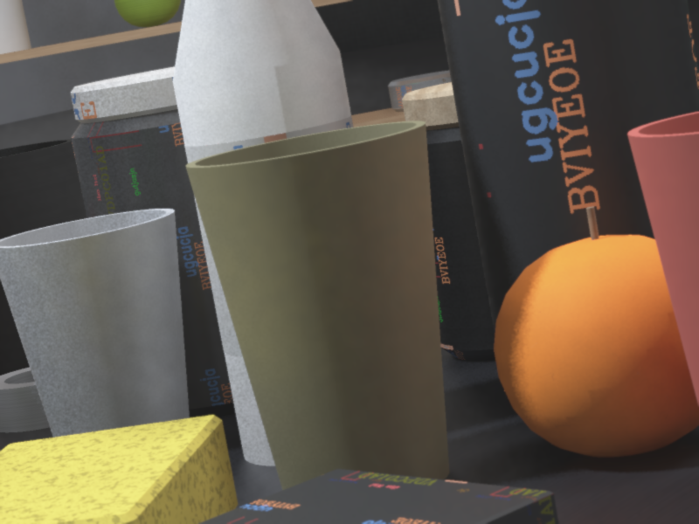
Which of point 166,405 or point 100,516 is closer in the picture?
point 100,516

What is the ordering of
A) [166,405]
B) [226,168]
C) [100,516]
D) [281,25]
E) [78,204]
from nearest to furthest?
[100,516] → [226,168] → [281,25] → [166,405] → [78,204]

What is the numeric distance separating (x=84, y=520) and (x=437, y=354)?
0.512 feet

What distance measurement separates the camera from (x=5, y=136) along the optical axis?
3.664 m

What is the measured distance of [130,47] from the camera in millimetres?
4622

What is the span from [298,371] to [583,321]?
0.293ft

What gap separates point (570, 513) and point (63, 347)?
225 millimetres

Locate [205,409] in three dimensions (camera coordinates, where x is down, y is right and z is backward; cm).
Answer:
(5.9, -5.7, -78.1)

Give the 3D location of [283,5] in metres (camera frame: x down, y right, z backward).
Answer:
(-0.088, -0.023, -0.670)

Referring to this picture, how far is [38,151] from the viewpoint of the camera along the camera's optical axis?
3.196ft

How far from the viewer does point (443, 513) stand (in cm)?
49.1

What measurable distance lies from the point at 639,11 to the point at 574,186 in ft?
0.208

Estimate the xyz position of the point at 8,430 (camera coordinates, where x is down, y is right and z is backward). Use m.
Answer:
(0.072, -0.145, -0.832)

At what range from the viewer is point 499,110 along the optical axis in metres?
0.679

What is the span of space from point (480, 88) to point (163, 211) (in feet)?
0.445

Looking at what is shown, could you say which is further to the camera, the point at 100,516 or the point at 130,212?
the point at 130,212

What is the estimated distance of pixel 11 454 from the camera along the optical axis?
602 mm

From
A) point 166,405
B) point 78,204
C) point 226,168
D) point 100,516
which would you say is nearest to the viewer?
point 100,516

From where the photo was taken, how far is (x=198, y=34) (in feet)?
2.202

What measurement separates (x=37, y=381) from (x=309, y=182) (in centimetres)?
18.6

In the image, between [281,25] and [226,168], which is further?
[281,25]

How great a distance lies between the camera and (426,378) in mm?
615

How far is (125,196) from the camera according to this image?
2.537 feet
